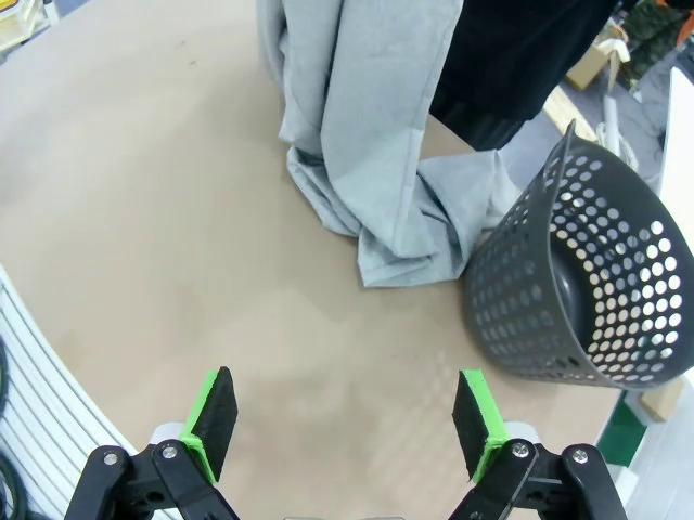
Need depth of the spot at [103, 412] from the camera. In centimetres, please. It's roughly 35.0 centimetres from the lens.
Can you measure the spot at [127, 303] to the spot at [142, 165] (centimetres)? Straight line: 18.1 centimetres.
Need depth of the spot at [142, 165] from the camera. In centimetres, please. I'd estimate 44.5 centimetres.
distance camera the spot at [127, 303]
In centimetres, please. Roughly 39.1 centimetres from the viewpoint.
depth check: the spot at [221, 62] vs the spot at [465, 309], which is farther The spot at [221, 62] is more distant.
Please report the distance between the lens and the spot at [428, 466]. In centimetres, please. I'd estimate 39.2 centimetres.
Find the depth of the spot at [446, 237]. In centimetres, please. Depth: 47.7 centimetres.
